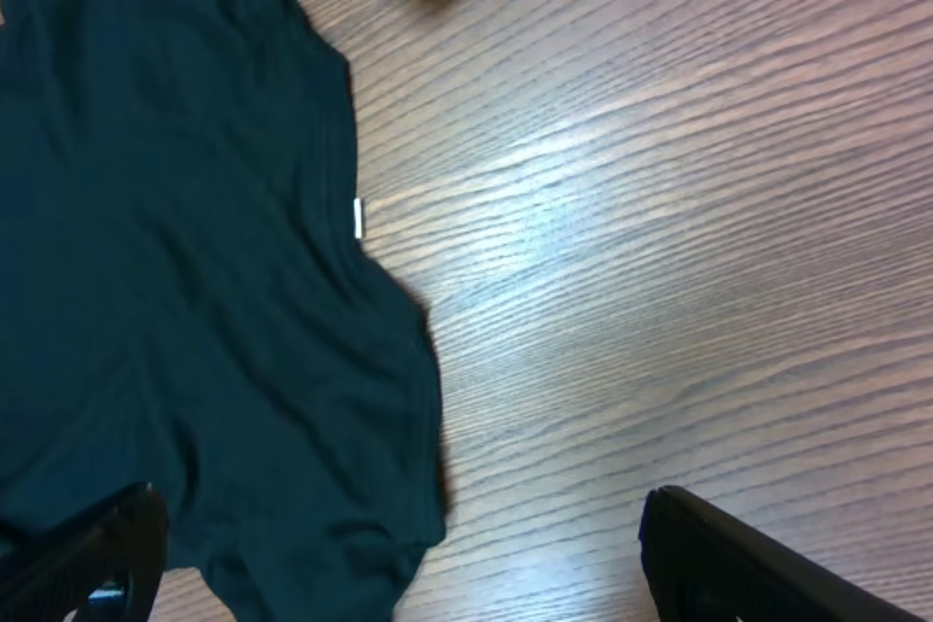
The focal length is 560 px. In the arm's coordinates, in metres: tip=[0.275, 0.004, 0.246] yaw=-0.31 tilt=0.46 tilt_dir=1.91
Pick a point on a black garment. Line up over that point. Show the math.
Black garment: at (133, 318)
Spot straight below the gripper: (525, 339)
Error right in the picture ≈ -0.293 m
Error up in the picture ≈ 0.003 m
Picture right, in the arm's axes = (cos(yaw), sin(yaw)) = (cos(-0.31), sin(-0.31)) = (0.952, -0.305)
Picture up, in the arm's axes = (-sin(yaw), cos(yaw)) = (0.305, 0.952)
Move = error right * picture right + error up * picture up = -0.293 * (0.952, -0.305) + 0.003 * (0.305, 0.952) = (-0.278, 0.092) m
New position = tip + move = (0.275, 0.004) + (-0.278, 0.092) = (-0.003, 0.096) m
Length of the move = sqrt((-0.278)^2 + 0.092^2) = 0.293 m
Lined up before the move (within 0.02 m)? 0.293 >= 0.02, so no
